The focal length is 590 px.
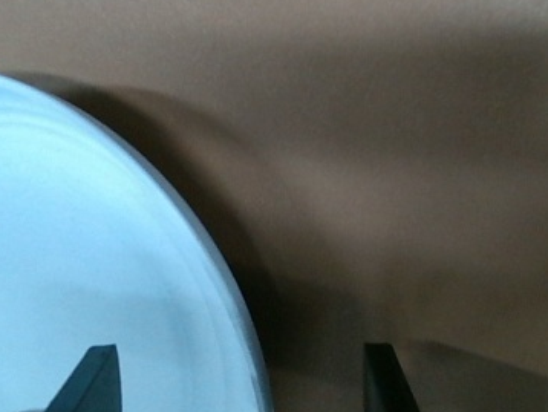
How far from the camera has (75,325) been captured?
213 millimetres

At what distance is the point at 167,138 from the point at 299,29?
5.5cm

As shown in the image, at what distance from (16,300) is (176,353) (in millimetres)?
72

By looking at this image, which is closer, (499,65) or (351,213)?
(499,65)

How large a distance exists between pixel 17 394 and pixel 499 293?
7.29 inches

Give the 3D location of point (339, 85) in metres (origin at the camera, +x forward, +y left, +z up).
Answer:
(0.154, -0.017, 0.032)

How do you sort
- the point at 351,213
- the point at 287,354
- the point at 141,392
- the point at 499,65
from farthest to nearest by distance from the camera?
the point at 141,392
the point at 287,354
the point at 351,213
the point at 499,65

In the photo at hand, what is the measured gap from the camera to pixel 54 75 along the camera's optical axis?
0.646 ft

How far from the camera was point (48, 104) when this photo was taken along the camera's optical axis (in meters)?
0.166

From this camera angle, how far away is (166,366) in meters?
0.198

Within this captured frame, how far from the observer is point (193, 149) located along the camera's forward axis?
0.590 feet

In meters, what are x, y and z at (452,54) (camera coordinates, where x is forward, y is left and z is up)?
(0.140, -0.043, 0.037)

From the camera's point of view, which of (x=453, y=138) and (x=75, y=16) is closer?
(x=453, y=138)

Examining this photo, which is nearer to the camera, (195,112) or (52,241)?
(195,112)

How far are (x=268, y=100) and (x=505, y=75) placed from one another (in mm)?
63

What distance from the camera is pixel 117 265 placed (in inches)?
7.77

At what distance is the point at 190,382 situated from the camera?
195 millimetres

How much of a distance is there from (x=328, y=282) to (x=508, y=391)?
0.054 meters

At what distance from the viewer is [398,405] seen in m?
0.127

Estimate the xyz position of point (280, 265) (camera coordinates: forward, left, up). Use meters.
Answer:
(0.176, -0.002, -0.017)

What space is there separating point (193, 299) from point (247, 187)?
0.039 m

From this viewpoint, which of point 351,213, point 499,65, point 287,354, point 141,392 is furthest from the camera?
point 141,392

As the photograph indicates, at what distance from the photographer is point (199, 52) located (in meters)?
0.170
